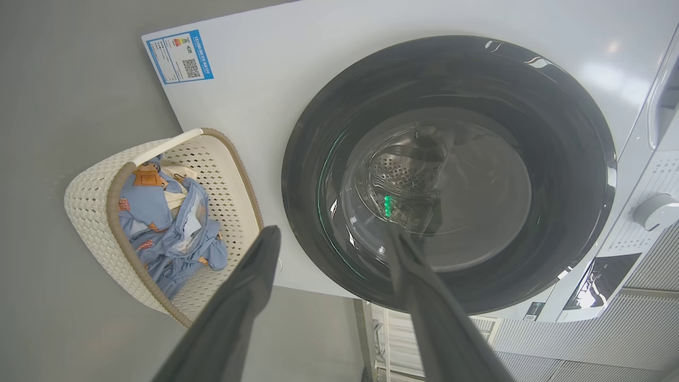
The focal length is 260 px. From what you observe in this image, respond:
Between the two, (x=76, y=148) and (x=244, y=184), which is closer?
(x=76, y=148)

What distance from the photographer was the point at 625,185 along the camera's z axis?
0.329 m

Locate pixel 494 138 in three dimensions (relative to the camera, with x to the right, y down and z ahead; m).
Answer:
(0.217, -0.064, 0.359)

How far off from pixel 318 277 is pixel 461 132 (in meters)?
0.437

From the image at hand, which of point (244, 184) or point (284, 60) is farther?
point (244, 184)

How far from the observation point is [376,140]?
1.311 feet

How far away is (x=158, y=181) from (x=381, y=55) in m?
0.355

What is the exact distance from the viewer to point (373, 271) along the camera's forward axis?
19.83 inches

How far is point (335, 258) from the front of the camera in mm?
498

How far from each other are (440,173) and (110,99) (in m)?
0.513

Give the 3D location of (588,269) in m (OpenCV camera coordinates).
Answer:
(0.413, 0.139, 0.415)

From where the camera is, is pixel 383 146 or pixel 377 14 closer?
pixel 377 14

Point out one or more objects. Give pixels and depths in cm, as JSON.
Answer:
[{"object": "door", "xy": [557, 159], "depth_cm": 32.2}]

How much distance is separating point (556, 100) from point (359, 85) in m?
0.219

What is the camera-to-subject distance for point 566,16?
0.260 meters

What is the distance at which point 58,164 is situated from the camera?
31.5cm

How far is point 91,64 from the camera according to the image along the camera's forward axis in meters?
0.344

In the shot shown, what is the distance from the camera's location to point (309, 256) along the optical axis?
1.673 ft
